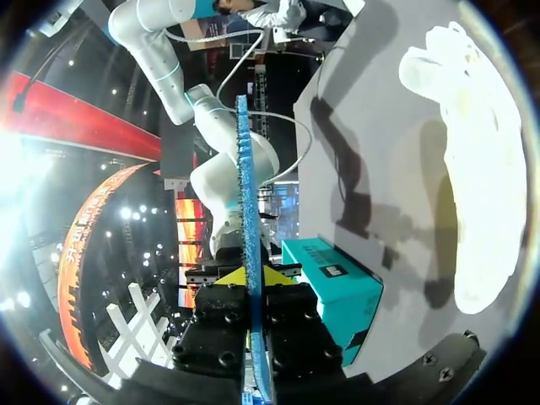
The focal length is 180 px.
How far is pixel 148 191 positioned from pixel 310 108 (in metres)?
5.408

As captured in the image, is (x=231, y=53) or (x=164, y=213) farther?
(x=164, y=213)

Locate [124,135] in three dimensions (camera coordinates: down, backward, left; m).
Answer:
(-1.508, -2.904, 3.167)

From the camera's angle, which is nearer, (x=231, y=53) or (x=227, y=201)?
(x=227, y=201)

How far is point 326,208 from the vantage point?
0.569 meters

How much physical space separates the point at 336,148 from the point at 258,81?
7.506 feet

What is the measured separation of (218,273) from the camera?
17.9cm

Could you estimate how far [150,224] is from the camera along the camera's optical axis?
4660 mm

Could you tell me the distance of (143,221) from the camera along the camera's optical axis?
4.408m

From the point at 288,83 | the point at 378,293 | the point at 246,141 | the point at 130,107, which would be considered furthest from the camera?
the point at 130,107

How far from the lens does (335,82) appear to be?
15.86 inches

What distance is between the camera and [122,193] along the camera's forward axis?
3.650 metres

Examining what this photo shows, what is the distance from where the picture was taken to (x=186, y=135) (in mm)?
2095

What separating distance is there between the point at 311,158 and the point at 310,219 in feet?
0.825

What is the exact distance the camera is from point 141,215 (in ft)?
14.179

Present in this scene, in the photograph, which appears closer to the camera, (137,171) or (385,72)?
(385,72)

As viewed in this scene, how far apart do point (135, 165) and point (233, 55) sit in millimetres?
4018

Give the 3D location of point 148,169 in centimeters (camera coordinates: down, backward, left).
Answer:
(-99.2, -449.9, 350.7)

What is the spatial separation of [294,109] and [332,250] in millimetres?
711

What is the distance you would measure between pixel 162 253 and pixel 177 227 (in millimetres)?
1054

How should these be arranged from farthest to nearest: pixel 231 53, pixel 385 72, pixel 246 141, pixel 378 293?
pixel 231 53 → pixel 378 293 → pixel 385 72 → pixel 246 141

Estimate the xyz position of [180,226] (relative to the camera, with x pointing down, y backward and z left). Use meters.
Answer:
(0.812, -5.441, 2.802)

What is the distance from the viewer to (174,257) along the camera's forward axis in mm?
5522
